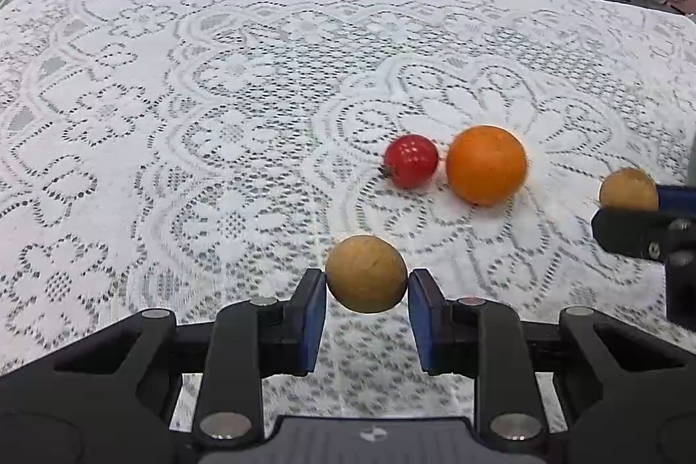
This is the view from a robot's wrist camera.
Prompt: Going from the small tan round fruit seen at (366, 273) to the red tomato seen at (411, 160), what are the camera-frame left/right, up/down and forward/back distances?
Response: right: 2.3cm, then up: 3.5cm, then forward: 12.4cm

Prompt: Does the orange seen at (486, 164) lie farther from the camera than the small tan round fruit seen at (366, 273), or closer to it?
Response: farther

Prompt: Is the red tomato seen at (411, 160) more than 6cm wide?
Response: no

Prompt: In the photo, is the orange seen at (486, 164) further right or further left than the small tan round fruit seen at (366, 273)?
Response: right

